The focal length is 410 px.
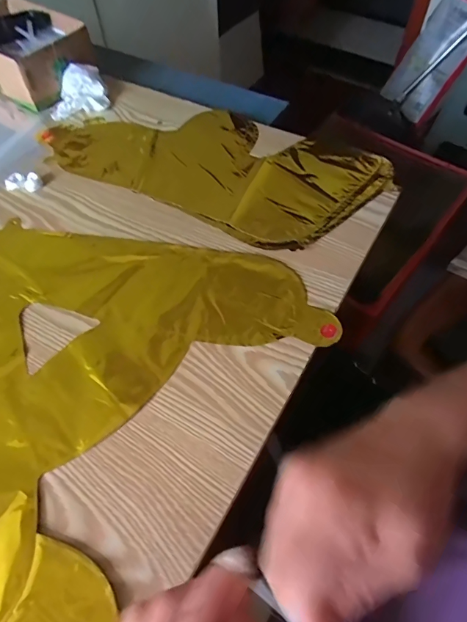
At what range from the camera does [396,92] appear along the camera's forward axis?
2035 millimetres

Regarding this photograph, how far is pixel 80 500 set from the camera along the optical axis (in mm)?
305

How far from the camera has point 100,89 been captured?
23.30 inches

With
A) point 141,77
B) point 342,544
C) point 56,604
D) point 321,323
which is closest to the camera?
point 342,544

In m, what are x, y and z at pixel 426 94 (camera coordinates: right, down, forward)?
(0.880, -0.987, 1.871)

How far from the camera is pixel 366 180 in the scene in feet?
1.631

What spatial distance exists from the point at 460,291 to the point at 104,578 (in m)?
0.708

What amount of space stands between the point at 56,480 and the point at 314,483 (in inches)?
8.54

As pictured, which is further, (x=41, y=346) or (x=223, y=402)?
(x=41, y=346)

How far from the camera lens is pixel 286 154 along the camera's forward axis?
1.709ft

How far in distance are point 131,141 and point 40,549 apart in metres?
0.472

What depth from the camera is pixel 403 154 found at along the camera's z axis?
95.3 cm

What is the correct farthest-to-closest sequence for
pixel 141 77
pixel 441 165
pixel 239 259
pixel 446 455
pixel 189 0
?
1. pixel 189 0
2. pixel 441 165
3. pixel 141 77
4. pixel 239 259
5. pixel 446 455

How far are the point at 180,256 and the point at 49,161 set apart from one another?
0.243 m

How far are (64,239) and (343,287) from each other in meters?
0.301

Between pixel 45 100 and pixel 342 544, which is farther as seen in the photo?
pixel 45 100

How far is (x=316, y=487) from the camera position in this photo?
0.619 ft

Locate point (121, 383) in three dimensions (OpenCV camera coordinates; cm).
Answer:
(-9.6, 6.3, 35.4)

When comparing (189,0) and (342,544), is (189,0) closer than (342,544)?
No

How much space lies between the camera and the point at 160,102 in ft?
1.973

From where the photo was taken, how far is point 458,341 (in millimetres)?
773

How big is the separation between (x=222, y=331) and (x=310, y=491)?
8.16 inches

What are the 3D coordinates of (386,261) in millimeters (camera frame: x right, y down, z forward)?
(275, -89, 740)
